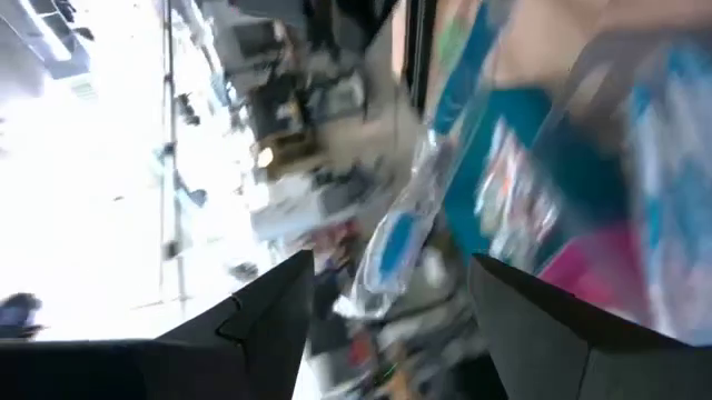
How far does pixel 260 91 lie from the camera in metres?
4.55

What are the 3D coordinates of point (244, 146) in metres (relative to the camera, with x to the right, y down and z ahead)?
(-1.477, -0.736, 4.623)

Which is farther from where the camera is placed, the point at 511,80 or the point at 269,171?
the point at 269,171

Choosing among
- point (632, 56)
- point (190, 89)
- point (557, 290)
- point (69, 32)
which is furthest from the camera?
point (190, 89)

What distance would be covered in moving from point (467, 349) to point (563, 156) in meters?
3.01

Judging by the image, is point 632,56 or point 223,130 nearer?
point 632,56

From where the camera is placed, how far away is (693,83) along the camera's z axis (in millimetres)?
198

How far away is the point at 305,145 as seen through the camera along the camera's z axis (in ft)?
15.97

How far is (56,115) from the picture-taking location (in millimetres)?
3276

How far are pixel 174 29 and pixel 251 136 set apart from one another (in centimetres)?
146.3

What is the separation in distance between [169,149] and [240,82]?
46.99 inches

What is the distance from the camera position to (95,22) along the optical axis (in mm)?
3602

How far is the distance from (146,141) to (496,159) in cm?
440.9

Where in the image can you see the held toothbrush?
[388,240]

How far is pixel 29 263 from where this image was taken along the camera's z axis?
2.74m

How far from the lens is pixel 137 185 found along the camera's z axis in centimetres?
377.4

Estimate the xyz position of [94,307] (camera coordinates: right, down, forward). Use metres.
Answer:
(-2.248, 0.882, 3.021)

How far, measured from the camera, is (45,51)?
3.29m
